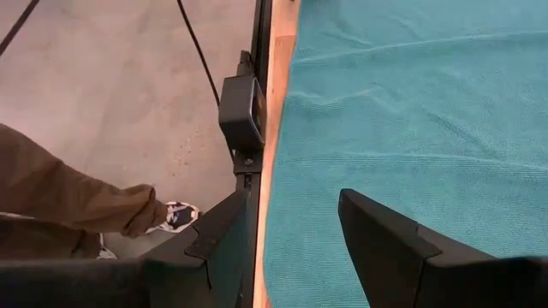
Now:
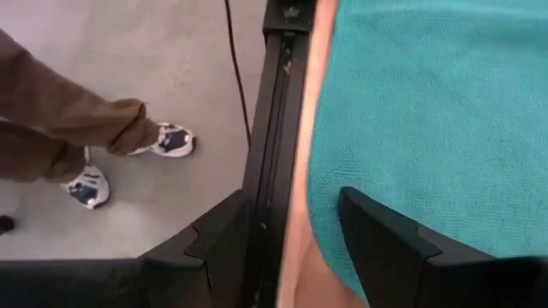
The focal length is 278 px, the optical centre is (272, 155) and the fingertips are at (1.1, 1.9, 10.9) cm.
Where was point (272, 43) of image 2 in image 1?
[240, 178]
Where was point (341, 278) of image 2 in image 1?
out of view
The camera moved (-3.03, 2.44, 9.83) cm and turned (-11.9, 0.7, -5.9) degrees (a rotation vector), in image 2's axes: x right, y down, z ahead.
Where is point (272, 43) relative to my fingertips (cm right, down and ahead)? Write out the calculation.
In image 1: (240, 178)
Lens distortion: small
Corrected for the turn = (240, 178) rotated by (11.9, -0.7, 5.9) degrees = (237, 116)
Parallax in y = 116 - 43 = 73 px
Pixels from centre = 116 - 155 = -39 px
Depth = (focal length * move down - pixels from centre * move ahead) / parallax = (278 * 2.44 - (-39) * 9.83) / 73 = (678.32 - (-383.37)) / 73 = 1061.69 / 73 = 14.5 cm
Right of the camera = (x - centre x) * depth / focal length = (272 - 272) * 14.5 / 278 = 0.0 cm
Down from the camera = (y - centre y) * depth / focal length = (43 - 155) * 14.5 / 278 = -5.8 cm
From the fingertips = (right, down, depth) - fingertips = (0.0, -5.8, 14.5) - (1.1, 1.9, 10.9) = (-1.1, -7.7, 3.6) cm
Is that point where the fingertips would close? no
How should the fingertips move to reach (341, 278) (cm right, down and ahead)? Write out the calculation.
In image 1: out of view, so can't triangulate
Depth by eye: about 10.1 cm
Right of the camera = (x - centre x) * depth / focal length = (341 - 272) * 10.1 / 278 = 2.5 cm
Down from the camera = (y - centre y) * depth / focal length = (278 - 155) * 10.1 / 278 = 4.5 cm
From the fingertips = (right, down, depth) - fingertips = (2.5, 4.5, 10.1) - (1.1, 1.9, 10.9) = (1.4, 2.6, -0.8) cm
Is that point where the fingertips would close? no
